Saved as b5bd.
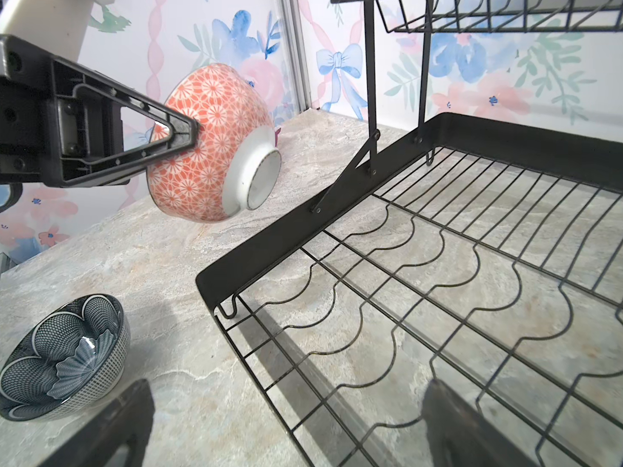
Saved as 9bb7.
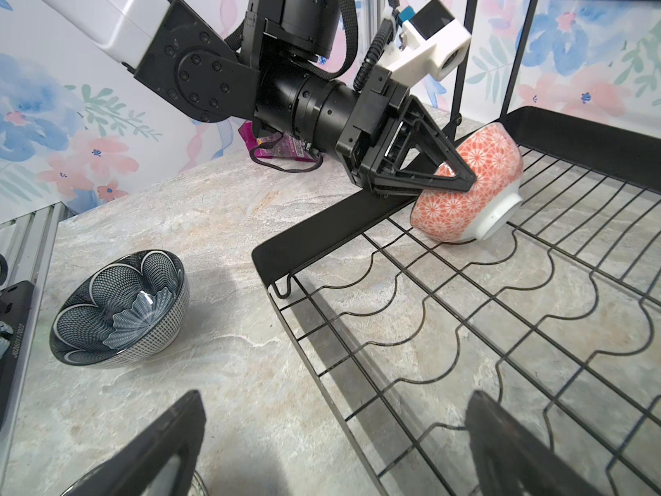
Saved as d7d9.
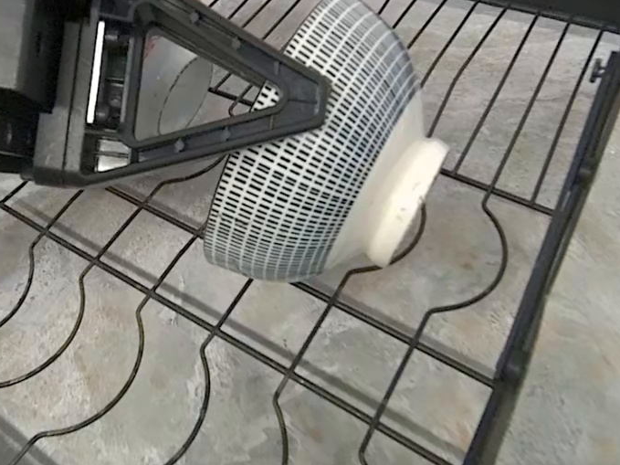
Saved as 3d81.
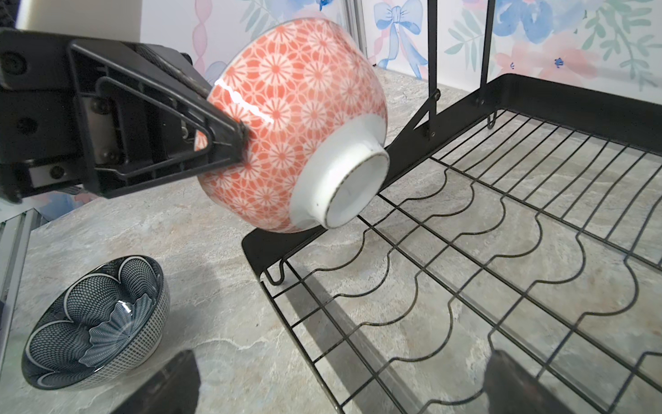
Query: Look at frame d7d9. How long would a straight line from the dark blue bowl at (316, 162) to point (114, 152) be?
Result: The dark blue bowl at (316, 162) and point (114, 152) sit about 6.5 centimeters from each other.
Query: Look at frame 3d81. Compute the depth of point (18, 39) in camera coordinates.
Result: The camera is separated from point (18, 39) by 11.7 centimeters.
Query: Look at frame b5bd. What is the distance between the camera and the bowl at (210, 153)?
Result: The depth at the bowl at (210, 153) is 17.7 centimeters.
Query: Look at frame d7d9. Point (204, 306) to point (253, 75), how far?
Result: Straight-line distance, point (204, 306) to point (253, 75): 13.4 centimeters.
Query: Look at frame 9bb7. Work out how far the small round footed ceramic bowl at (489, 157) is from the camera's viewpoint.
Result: The camera's distance to the small round footed ceramic bowl at (489, 157) comes out to 23.3 centimeters.
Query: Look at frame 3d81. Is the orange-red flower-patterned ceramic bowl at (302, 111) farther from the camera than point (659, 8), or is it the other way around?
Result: Between the orange-red flower-patterned ceramic bowl at (302, 111) and point (659, 8), the more distant from the lens is point (659, 8).
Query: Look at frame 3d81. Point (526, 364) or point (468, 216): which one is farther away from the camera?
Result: Given point (526, 364) and point (468, 216), the farther one from the lens is point (468, 216).
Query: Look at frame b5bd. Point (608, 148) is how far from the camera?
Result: The camera sees point (608, 148) at a depth of 31.1 centimeters.
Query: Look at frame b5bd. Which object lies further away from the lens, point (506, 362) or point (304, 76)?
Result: Of the pair point (506, 362) and point (304, 76), the one farther out is point (304, 76).
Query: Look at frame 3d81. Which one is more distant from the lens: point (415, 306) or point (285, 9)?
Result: Seen from the camera, of point (415, 306) and point (285, 9) the further one is point (285, 9).
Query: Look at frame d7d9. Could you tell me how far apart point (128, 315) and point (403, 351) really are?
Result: Measured point to point, point (128, 315) and point (403, 351) are 12.8 centimeters apart.
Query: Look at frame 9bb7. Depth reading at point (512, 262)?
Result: The camera sees point (512, 262) at a depth of 27.8 centimeters.
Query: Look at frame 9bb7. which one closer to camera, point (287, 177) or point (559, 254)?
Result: Depth-wise, of point (287, 177) and point (559, 254), the nearer is point (559, 254).
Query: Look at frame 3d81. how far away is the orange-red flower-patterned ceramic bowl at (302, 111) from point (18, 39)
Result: As the crow flies, point (18, 39) to the orange-red flower-patterned ceramic bowl at (302, 111) is 10.7 centimeters.
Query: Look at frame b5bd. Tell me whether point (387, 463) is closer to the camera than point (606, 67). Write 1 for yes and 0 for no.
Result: 1
